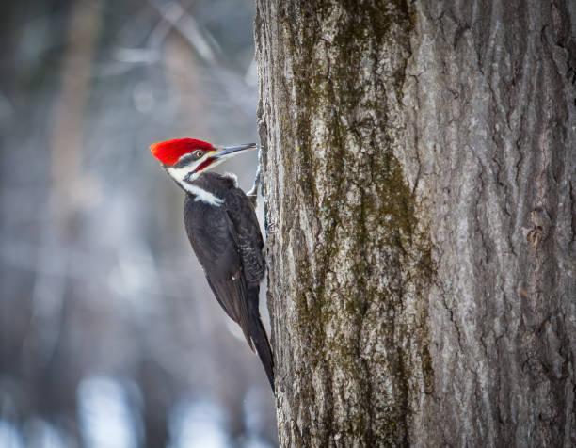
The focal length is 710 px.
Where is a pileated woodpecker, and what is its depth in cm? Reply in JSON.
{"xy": [221, 232], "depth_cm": 107.7}
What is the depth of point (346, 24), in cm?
72.2
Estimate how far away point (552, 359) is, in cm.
67.8
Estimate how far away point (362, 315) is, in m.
0.722
